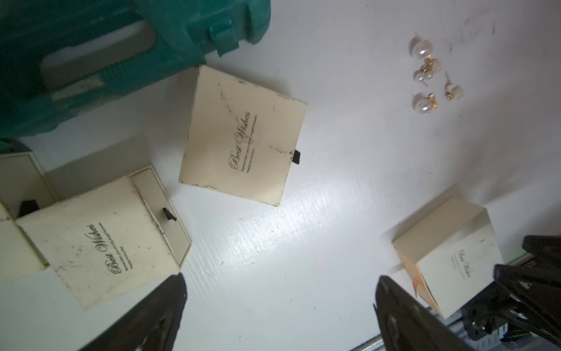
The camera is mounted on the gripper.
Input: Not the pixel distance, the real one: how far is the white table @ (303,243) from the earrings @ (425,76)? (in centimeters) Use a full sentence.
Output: A string stretched from the white table to the earrings would measure 19.0 centimetres.
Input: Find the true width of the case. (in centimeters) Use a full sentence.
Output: Width-wise, the case comes in at 7.6 centimetres.
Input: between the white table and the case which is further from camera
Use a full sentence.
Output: Seen from the camera, of the white table and the case the further one is the white table.
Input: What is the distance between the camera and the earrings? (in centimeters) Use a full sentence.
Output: Along the camera's viewing axis, the earrings are 18.2 centimetres out.
